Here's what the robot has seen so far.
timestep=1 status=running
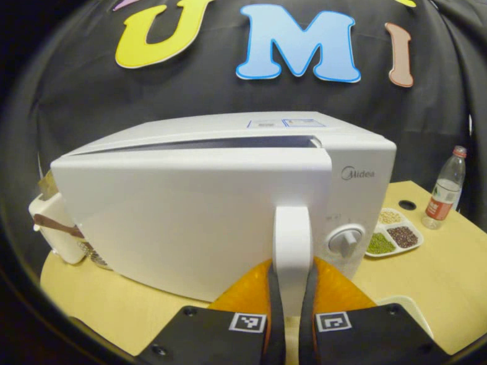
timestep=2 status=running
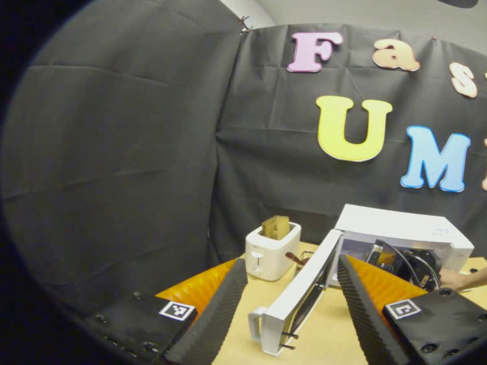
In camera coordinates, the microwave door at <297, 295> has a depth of 24.8 centimeters.
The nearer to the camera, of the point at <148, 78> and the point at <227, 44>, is the point at <148, 78>.
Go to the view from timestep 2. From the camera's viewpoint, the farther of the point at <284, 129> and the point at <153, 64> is the point at <284, 129>.
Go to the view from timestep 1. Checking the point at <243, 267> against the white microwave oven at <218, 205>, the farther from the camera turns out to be the point at <243, 267>.
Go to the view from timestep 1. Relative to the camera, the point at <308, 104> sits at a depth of 49.8 centimeters.
